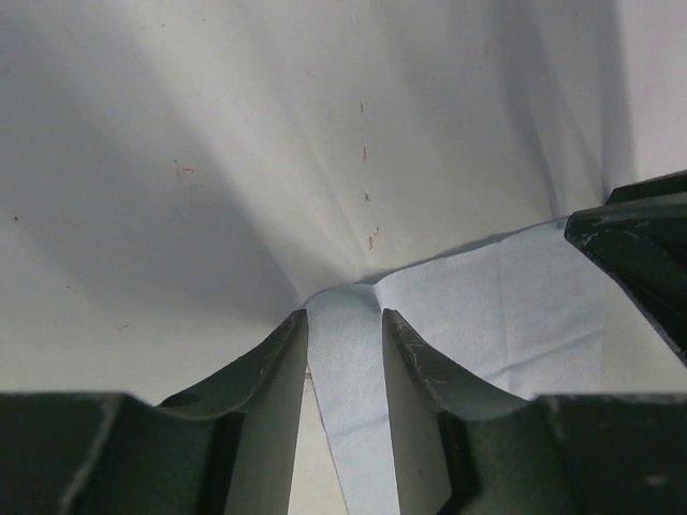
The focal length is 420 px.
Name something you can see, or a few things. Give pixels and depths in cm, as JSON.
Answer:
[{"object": "pale blue cloth", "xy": [505, 300], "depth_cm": 17.7}]

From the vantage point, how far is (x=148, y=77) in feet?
0.380

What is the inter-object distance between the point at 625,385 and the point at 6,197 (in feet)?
0.899

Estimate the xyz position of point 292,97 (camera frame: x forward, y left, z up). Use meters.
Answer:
(0.128, 0.017, 0.050)

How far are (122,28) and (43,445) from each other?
11.5 cm

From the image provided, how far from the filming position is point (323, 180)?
139mm

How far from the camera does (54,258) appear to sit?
0.124 metres

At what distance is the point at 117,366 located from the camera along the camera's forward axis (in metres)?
0.140

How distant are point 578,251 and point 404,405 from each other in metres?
0.120

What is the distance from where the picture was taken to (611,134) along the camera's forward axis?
165 millimetres

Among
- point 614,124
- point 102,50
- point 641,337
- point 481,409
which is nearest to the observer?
point 481,409

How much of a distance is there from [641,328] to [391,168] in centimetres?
15.9

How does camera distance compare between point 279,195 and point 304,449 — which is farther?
point 304,449

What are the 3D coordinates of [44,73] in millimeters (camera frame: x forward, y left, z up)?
(109, 80, 49)

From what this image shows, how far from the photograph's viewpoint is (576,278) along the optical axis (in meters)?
0.184

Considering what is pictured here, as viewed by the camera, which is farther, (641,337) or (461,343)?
(641,337)

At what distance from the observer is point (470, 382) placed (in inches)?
3.29

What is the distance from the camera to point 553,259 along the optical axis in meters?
0.177
